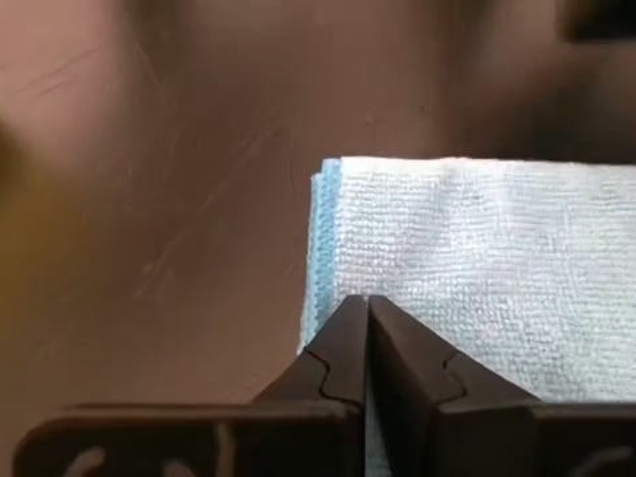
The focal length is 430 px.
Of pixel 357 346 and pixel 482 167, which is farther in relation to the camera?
pixel 482 167

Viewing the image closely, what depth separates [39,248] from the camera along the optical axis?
133 mm

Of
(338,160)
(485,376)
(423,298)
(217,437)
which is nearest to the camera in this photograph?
(217,437)

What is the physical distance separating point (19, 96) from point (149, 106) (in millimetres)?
54

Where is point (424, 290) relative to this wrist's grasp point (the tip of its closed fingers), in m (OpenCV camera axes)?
(0.016, -0.006, 0.004)

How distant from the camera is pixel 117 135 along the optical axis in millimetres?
152

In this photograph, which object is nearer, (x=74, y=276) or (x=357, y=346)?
(x=357, y=346)

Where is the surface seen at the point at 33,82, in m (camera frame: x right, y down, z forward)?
(-0.111, -0.061, 0.169)

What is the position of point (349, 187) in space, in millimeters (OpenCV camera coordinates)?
(9, -15, 127)

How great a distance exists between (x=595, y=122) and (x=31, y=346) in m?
0.185

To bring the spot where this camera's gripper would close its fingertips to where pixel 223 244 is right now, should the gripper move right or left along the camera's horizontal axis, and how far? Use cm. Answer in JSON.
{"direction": "left", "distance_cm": 4.1}

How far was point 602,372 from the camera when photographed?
10.2 cm

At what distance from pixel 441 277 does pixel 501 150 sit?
5.2 centimetres

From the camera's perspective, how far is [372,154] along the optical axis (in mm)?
140

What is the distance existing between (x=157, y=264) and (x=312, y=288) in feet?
0.154

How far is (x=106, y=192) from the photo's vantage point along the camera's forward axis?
0.141 m

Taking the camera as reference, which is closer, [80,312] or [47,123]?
[80,312]

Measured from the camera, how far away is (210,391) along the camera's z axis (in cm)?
10.9

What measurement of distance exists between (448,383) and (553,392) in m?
0.056

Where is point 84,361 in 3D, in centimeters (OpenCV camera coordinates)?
(-6.3, 3.3, 11.5)

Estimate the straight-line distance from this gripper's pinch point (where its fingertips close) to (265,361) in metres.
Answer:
0.029

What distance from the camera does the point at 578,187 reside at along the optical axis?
0.408ft

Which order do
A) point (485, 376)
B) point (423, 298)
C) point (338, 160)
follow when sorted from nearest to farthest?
point (485, 376) < point (423, 298) < point (338, 160)

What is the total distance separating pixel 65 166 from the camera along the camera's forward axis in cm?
14.8

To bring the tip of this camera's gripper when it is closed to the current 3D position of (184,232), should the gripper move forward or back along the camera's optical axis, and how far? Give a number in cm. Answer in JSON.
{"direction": "forward", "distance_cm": 2.2}

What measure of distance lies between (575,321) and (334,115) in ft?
0.318

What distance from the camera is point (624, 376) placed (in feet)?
0.333
